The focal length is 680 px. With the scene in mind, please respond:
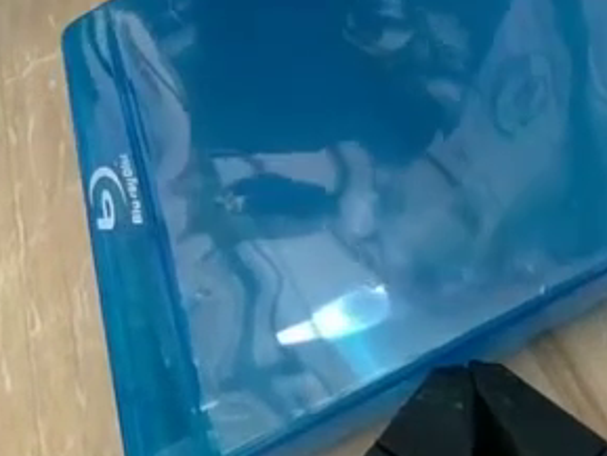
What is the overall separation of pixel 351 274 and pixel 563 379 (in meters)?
0.041

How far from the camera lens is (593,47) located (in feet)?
0.399

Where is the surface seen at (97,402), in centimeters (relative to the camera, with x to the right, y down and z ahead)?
(-4.1, 3.5, 14.1)

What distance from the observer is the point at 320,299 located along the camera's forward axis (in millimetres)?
122

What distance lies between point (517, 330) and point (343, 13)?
0.281 ft

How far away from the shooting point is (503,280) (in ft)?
0.353

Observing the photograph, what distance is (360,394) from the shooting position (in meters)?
0.109

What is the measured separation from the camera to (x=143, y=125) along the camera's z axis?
0.166 m

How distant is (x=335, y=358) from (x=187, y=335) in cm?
3.1

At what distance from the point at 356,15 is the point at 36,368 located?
0.340ft

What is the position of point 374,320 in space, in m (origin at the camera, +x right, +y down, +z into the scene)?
(0.012, 0.016, 0.115)

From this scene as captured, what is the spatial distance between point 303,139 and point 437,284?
46 mm

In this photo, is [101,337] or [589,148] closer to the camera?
[589,148]

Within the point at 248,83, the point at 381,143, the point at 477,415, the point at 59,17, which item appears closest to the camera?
the point at 477,415

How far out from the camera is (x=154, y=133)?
0.536 feet

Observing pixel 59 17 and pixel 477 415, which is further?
pixel 59 17

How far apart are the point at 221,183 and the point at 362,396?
5.8 cm

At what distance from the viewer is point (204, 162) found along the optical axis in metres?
0.151

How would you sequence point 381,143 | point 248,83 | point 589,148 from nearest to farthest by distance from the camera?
1. point 589,148
2. point 381,143
3. point 248,83

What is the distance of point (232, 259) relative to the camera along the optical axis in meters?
0.135

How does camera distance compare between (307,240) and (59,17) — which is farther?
(59,17)

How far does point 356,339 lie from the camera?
0.376 ft

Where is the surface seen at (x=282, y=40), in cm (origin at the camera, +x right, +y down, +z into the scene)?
(-0.4, -4.2, 16.0)
